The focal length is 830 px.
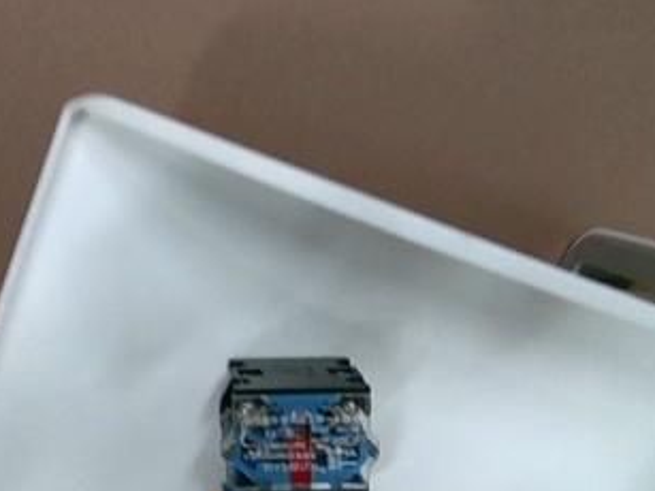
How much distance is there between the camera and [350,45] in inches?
11.23

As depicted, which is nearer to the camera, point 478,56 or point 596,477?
point 596,477

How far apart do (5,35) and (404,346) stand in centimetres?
16.5

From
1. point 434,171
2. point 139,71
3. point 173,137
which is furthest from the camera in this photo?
point 434,171

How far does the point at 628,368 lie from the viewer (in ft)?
0.753

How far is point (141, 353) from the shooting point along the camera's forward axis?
21.6 centimetres

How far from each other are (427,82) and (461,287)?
96 mm

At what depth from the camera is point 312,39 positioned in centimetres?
28.2

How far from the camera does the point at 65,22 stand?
0.267 metres

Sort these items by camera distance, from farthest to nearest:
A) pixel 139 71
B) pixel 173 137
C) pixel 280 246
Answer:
pixel 139 71 → pixel 280 246 → pixel 173 137

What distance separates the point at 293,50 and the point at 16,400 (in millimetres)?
148

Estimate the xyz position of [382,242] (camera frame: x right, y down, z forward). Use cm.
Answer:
(1.4, -0.1, 21.9)

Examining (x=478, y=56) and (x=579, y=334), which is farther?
(x=478, y=56)

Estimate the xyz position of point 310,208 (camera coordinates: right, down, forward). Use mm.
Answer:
(-5, -10, 215)

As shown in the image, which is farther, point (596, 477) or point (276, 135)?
point (276, 135)

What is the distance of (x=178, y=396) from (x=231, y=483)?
1.29 inches

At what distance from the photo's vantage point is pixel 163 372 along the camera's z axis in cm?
21.9

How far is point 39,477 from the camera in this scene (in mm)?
216

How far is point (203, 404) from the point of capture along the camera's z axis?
222mm

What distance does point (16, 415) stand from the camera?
0.209 m

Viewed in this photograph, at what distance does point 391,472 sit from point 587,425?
0.176 feet

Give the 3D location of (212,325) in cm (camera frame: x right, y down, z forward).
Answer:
(-3.1, 2.1, 21.9)

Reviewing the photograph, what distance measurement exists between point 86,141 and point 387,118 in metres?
0.126
